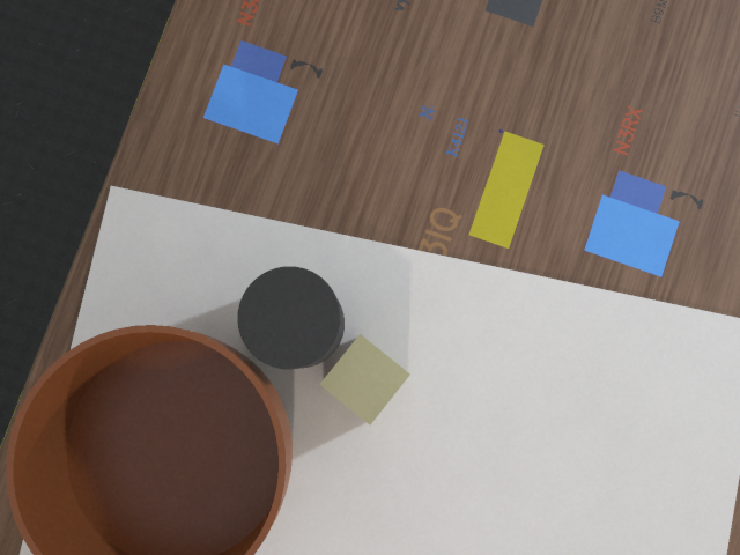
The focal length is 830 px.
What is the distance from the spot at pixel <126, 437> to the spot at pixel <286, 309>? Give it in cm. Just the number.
12.2
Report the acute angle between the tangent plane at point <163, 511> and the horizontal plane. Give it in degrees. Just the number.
0
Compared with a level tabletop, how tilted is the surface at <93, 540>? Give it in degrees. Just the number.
85
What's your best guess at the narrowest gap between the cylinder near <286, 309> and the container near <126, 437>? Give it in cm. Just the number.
0.5
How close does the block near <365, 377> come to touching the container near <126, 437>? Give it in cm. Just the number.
2.1
